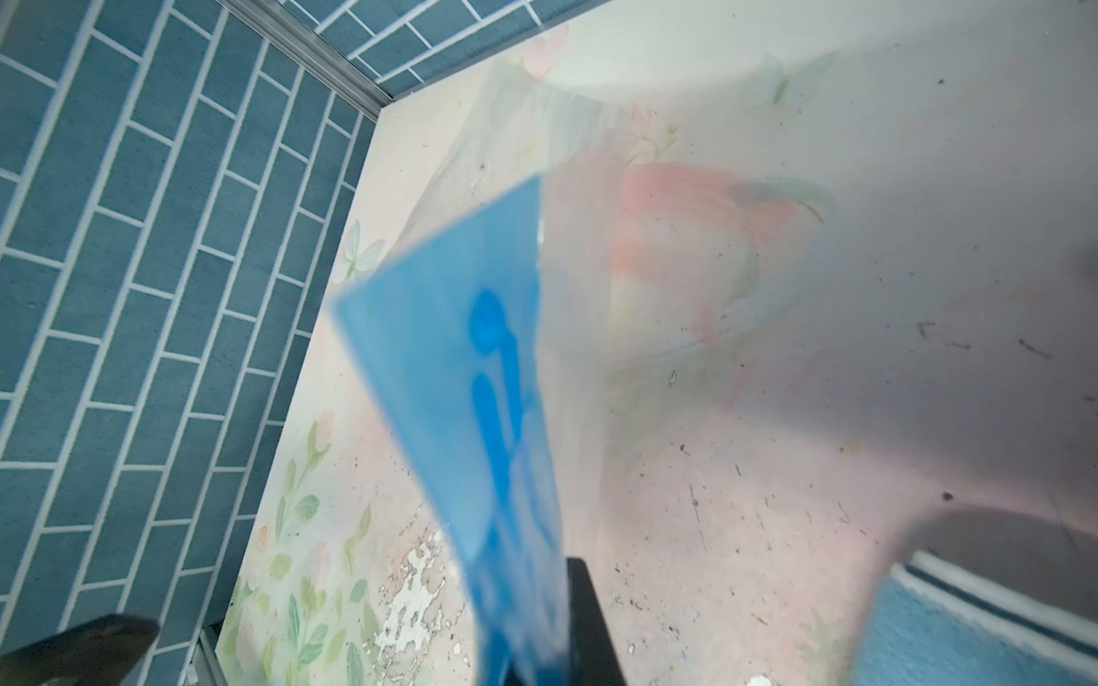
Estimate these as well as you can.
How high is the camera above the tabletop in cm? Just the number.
21.4
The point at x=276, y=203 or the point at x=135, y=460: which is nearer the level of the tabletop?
point at x=276, y=203
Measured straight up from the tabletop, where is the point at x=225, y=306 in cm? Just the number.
9.2
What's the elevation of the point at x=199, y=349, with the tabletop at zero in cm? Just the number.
10.1
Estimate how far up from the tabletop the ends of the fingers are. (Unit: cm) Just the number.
12.7
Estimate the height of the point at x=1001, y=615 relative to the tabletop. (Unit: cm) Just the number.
0.0
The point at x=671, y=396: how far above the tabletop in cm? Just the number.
0.0
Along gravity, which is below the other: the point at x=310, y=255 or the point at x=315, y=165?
point at x=310, y=255
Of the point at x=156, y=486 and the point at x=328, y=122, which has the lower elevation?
point at x=328, y=122
